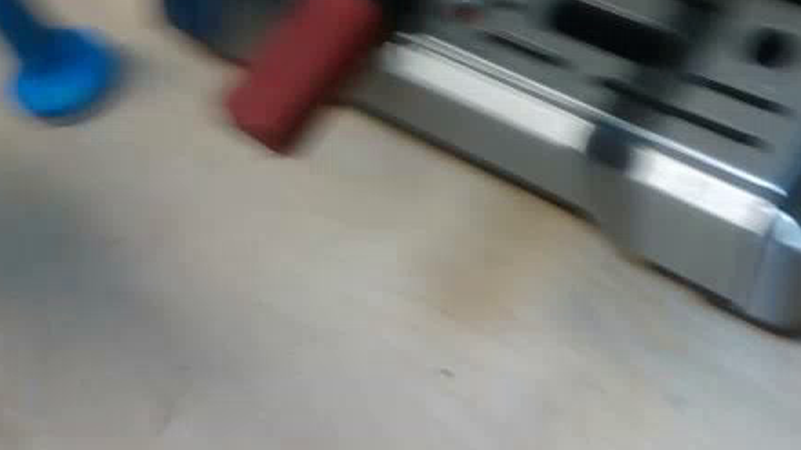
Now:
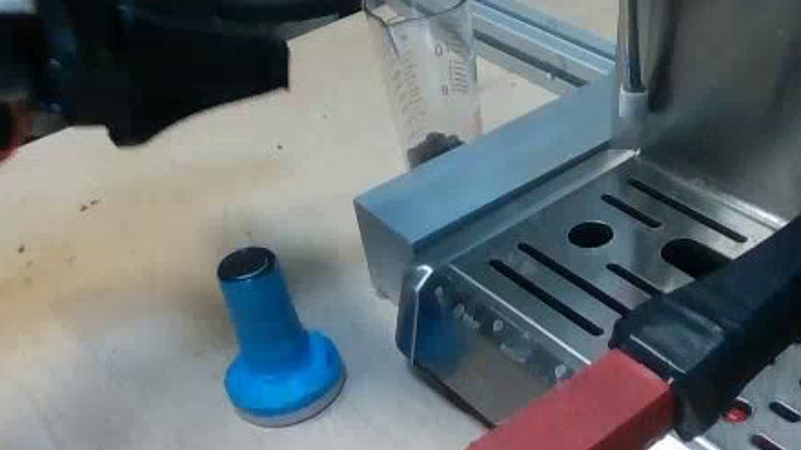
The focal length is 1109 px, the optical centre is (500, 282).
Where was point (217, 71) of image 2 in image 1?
out of view
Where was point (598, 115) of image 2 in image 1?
out of view
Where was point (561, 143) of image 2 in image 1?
out of view
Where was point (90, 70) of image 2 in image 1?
out of view
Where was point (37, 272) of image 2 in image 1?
out of view
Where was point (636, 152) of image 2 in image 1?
out of view
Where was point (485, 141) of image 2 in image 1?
out of view
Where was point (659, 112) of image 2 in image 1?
out of view
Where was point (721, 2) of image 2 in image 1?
out of view
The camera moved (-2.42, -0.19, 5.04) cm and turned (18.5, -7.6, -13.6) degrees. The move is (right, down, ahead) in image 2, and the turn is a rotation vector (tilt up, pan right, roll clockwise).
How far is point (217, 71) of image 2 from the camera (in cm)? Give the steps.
Match in image 1: out of view, so can't triangulate
Depth ≈ 43.3 cm
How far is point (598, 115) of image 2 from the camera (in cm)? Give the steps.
Match in image 1: out of view, so can't triangulate
Depth ≈ 54.8 cm
